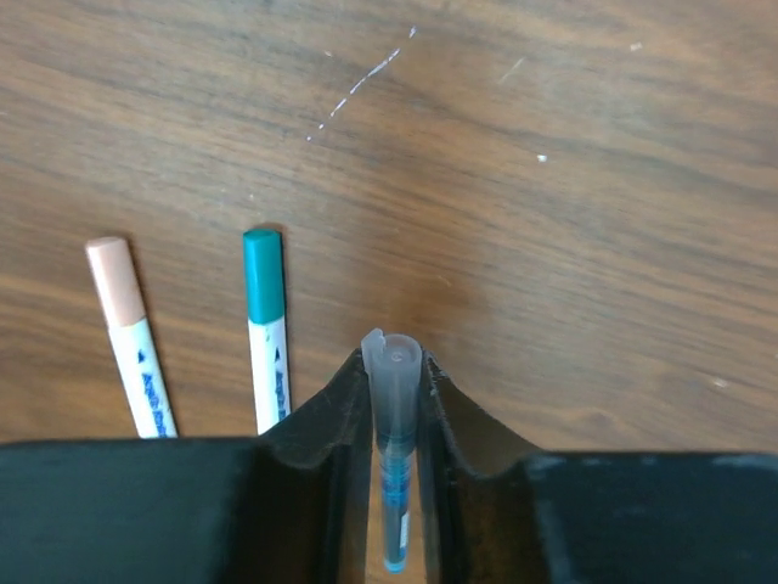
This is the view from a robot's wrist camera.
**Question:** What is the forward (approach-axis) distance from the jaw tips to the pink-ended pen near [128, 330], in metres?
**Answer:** 0.018 metres

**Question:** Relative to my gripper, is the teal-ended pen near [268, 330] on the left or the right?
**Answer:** left

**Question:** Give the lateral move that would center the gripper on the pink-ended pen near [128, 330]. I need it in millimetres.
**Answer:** left 95 millimetres

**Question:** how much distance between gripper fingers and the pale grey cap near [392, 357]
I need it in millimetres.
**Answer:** 20 millimetres

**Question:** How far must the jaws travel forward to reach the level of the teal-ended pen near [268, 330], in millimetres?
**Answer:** 15 millimetres

